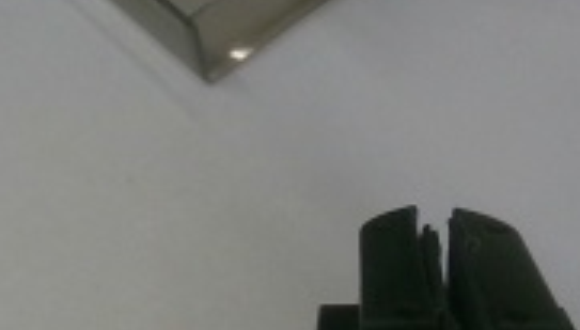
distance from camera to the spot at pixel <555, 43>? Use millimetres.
Somewhere near 283 mm.
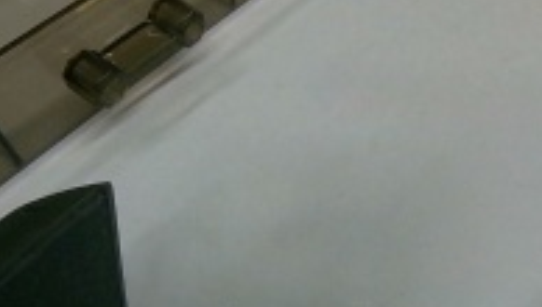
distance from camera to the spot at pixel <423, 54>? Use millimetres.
Somewhere near 164 mm.
